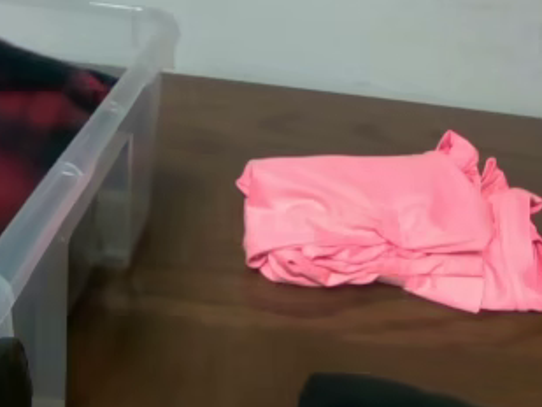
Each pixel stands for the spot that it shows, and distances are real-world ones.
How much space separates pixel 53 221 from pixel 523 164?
457 mm

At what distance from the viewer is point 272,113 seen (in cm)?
55.4

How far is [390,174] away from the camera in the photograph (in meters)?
0.39

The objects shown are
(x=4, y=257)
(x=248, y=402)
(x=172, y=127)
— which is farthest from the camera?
(x=172, y=127)

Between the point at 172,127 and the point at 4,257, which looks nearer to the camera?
the point at 4,257

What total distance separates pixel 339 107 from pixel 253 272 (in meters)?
0.27

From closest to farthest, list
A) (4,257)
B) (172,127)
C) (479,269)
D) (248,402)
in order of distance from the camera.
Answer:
1. (4,257)
2. (248,402)
3. (479,269)
4. (172,127)

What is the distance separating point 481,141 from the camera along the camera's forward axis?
1.798ft

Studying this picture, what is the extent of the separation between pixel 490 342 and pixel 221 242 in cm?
18.0

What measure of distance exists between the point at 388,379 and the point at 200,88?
37.6cm

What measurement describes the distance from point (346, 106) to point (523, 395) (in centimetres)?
35.6

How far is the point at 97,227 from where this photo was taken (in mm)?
335

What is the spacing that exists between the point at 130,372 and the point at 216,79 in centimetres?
38.2

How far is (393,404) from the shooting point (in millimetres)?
267

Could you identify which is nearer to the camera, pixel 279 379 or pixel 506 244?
pixel 279 379

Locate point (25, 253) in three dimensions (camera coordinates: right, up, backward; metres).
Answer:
(-0.068, -0.014, -0.164)

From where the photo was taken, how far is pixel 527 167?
51.6 centimetres

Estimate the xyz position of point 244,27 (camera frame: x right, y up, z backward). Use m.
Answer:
(-0.026, 0.181, -0.578)

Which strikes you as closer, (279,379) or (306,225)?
(279,379)

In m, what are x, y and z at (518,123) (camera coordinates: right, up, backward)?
(0.267, 0.086, -0.592)

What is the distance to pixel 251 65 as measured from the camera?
601 millimetres

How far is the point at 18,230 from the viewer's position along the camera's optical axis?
17.1cm

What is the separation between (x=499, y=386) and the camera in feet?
1.00
